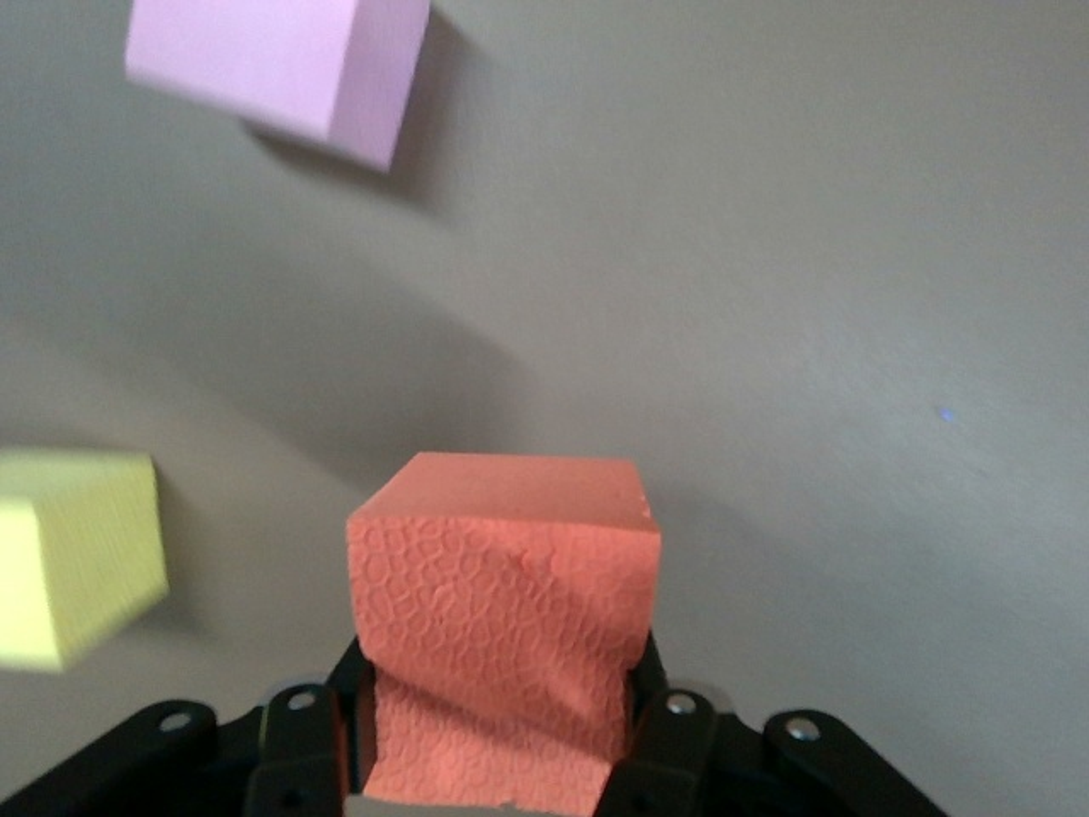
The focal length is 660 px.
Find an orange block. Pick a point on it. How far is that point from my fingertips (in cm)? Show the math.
Where the fingertips would meet: at (508, 665), depth ≈ 16.4 cm
Orange block: at (504, 571), depth ≈ 12.2 cm
Ahead = object depth − fingertip depth = 12.2 − 16.4 = -4.2 cm
Right of the fingertips ≈ 0.2 cm
Down from the fingertips ≈ -3.4 cm
Straight-line distance = √(ahead² + right² + down²) = √((-4.2)² + 0.2² + (-3.4)²) = 5.4 cm
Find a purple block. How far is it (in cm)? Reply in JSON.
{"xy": [312, 68], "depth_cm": 18.5}
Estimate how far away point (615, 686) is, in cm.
12.7
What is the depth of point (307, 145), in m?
0.247
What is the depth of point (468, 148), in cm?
24.4
